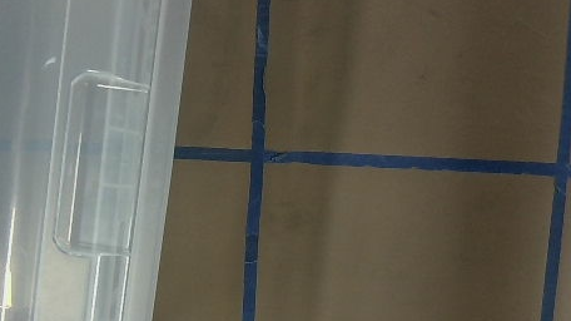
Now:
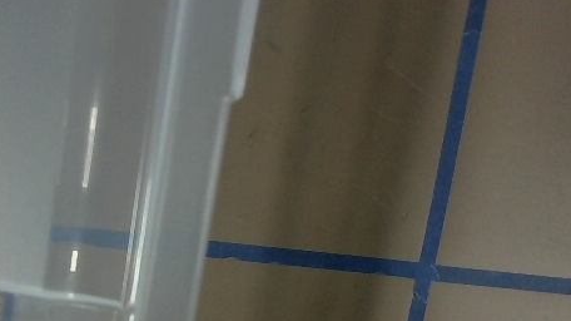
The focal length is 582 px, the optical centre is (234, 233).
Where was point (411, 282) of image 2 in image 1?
[552, 179]
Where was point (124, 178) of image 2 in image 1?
[334, 114]
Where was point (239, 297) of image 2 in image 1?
[420, 198]
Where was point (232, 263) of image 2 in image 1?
[413, 172]
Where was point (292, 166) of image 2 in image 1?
[454, 96]
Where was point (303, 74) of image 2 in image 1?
[458, 30]
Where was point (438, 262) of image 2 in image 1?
out of view
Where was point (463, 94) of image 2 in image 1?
out of view
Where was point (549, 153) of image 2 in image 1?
out of view
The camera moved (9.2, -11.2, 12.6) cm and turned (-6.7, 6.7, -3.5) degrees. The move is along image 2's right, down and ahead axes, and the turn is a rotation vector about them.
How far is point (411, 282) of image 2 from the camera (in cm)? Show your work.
Match in image 1: (552, 179)
Lens distortion: small
Corrected for the turn = (552, 179) rotated by (6.7, -6.7, 3.5) degrees = (477, 131)
Parallax in y = 131 - 282 = -151 px
Pixels from centre = 131 - 233 = -102 px
Depth = (focal length * move down - pixels from centre * move ahead) / parallax = (582 * (-11.2) - (-102) * 12.6) / (-151) = (-6518.4 - (-1285.2)) / (-151) = -5233.2 / (-151) = 34.7 cm
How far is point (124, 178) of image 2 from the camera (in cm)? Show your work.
Match in image 1: (334, 114)
Lens distortion: small
Corrected for the turn = (334, 114) rotated by (6.7, -6.7, 3.5) degrees = (276, 48)
Parallax in x = 276 - 124 = 152 px
Pixels from centre = 276 - 234 = 42 px
Depth = (focal length * move right - pixels from centre * move ahead) / parallax = (582 * 9.2 - 42 * 12.6) / 152 = (5354.4 - 529.2) / 152 = 4825.2 / 152 = 31.7 cm
